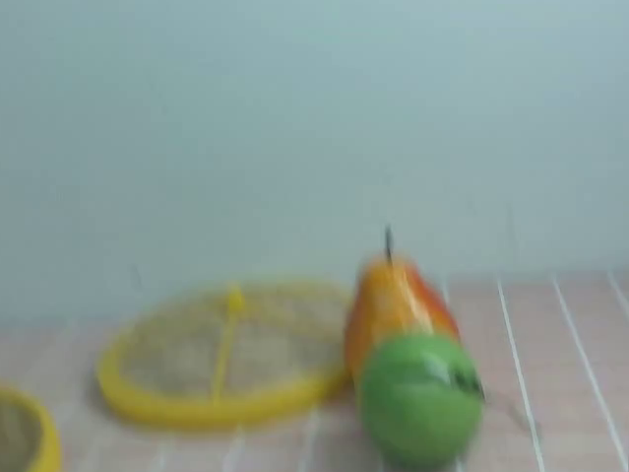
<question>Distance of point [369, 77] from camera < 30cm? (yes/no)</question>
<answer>no</answer>
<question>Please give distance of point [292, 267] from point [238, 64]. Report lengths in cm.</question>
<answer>16.9cm</answer>
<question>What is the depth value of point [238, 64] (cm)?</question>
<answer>65.8cm</answer>
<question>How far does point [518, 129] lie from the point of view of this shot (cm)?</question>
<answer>66.7cm</answer>
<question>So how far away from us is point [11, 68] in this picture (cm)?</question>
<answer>66.6cm</answer>
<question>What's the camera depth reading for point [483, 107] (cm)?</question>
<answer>66.2cm</answer>
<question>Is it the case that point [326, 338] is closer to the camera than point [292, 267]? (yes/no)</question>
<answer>yes</answer>
